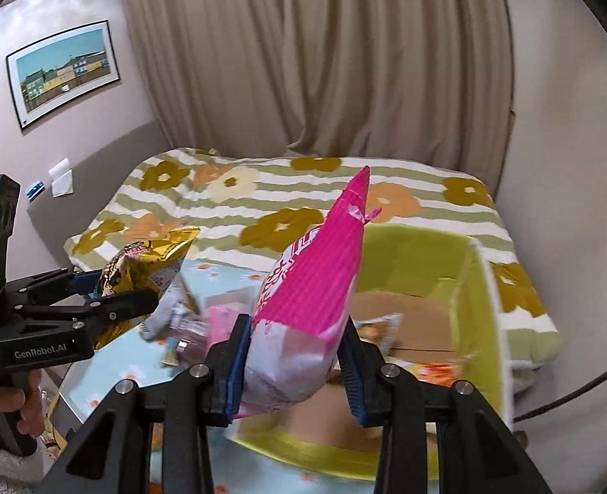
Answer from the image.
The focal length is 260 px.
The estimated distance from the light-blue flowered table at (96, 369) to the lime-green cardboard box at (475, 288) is 67.6 centimetres.
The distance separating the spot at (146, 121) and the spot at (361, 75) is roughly 141.8 centimetres.
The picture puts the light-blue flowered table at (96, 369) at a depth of 33.8 centimetres.
